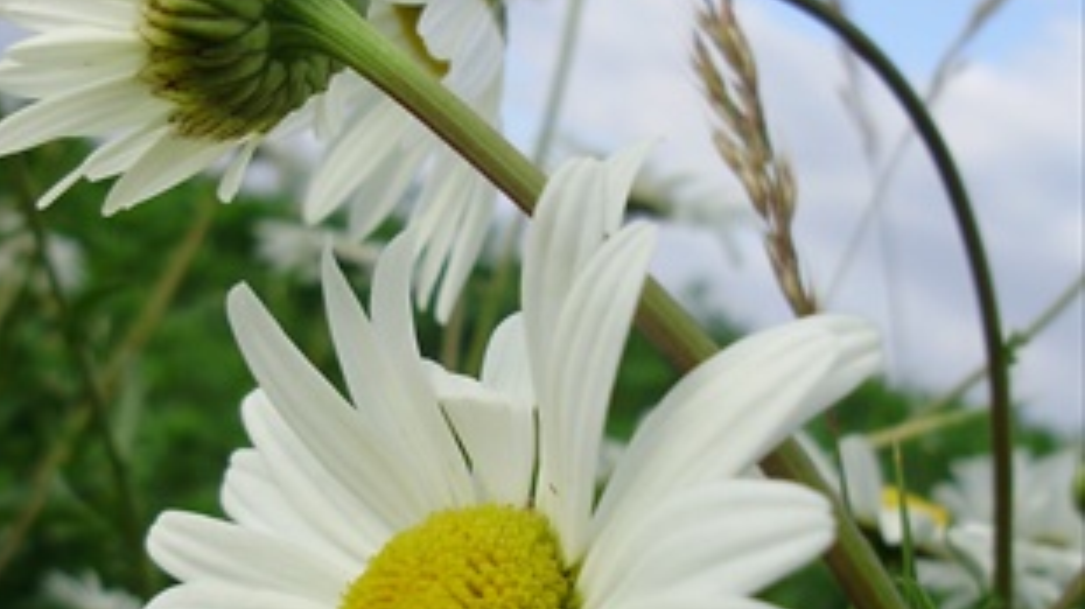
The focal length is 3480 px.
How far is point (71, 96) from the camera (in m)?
0.204
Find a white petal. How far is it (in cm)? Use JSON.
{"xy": [582, 379], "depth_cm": 18.0}
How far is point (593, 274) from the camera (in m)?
0.178
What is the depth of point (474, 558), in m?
0.188
